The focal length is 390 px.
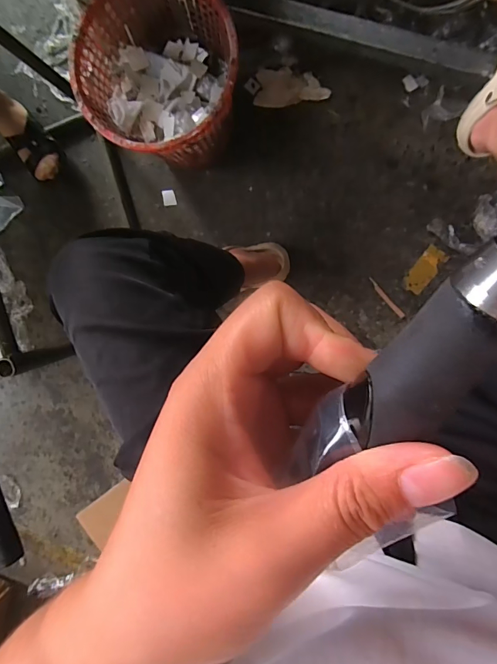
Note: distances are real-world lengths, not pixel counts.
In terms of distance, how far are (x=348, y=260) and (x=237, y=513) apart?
0.832 meters

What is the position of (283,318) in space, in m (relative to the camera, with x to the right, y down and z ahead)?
(0.010, -0.004, 0.117)

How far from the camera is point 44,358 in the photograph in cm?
52.0

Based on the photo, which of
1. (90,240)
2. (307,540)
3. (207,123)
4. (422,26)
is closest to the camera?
(307,540)

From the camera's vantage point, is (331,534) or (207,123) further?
(207,123)

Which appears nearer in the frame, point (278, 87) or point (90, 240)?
point (90, 240)

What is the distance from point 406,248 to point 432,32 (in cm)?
42.0

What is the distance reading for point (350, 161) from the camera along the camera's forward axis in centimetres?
85.3

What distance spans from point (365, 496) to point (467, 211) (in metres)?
0.907

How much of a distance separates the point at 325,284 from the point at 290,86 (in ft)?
1.432

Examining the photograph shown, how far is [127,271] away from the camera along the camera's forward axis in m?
0.466

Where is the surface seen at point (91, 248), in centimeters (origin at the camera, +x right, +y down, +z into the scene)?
(-18.8, -10.0, 46.2)

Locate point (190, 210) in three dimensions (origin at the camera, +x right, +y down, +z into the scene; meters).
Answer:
(-0.136, -0.289, 0.915)

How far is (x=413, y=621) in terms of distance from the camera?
206mm

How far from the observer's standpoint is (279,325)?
117mm

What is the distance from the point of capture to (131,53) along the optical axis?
2.302 feet

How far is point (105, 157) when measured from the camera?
35.80 inches

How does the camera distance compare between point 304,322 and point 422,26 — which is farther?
point 422,26

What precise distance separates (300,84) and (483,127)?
394 mm

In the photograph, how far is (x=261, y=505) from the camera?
0.358 feet

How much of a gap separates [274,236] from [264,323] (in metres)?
0.830

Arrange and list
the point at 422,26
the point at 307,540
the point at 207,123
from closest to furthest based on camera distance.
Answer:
the point at 307,540 < the point at 207,123 < the point at 422,26

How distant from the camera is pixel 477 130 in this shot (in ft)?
2.083
